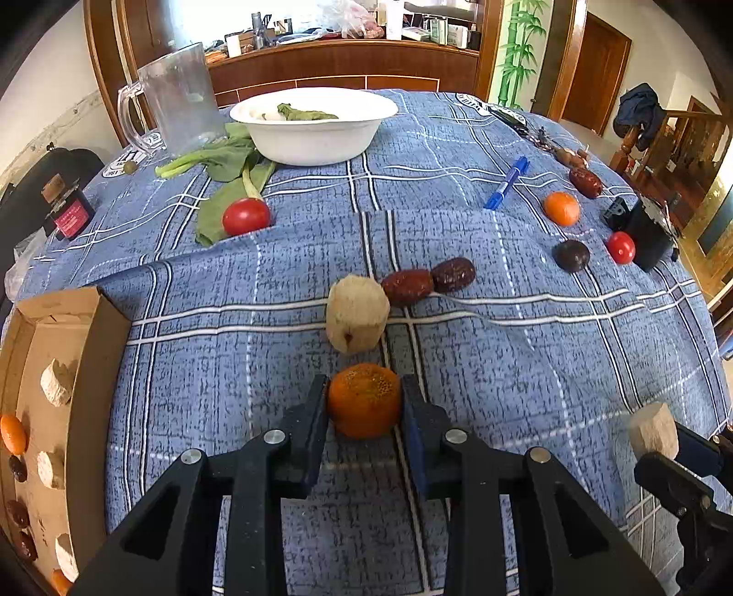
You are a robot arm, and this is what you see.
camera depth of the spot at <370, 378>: 4.2 in
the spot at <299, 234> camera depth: 6.6 in
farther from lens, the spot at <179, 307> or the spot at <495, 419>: the spot at <179, 307>
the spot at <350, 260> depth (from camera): 6.7 in
